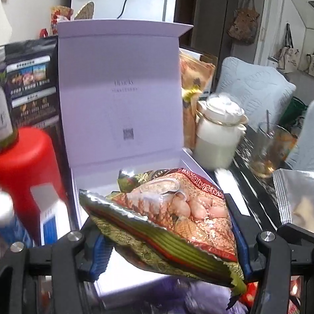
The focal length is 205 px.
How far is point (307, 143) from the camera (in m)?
0.479
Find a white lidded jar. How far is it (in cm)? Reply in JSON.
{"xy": [220, 131], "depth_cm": 38.9}
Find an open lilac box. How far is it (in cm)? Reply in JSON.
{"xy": [120, 104], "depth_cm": 33.7}
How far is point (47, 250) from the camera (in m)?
0.068
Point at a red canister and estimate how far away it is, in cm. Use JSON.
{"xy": [20, 164], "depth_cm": 18.4}
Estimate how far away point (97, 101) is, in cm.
31.8
